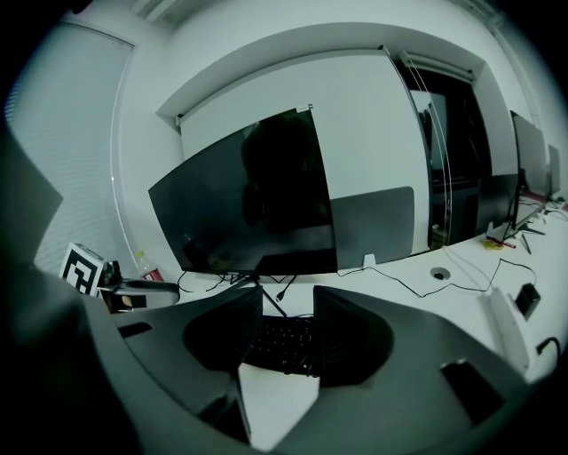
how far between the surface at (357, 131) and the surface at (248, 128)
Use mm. 506
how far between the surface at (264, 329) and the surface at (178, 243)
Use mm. 441
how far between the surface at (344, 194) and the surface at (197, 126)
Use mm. 948
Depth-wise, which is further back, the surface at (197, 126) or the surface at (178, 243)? surface at (197, 126)
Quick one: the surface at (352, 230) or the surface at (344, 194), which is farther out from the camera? surface at (344, 194)
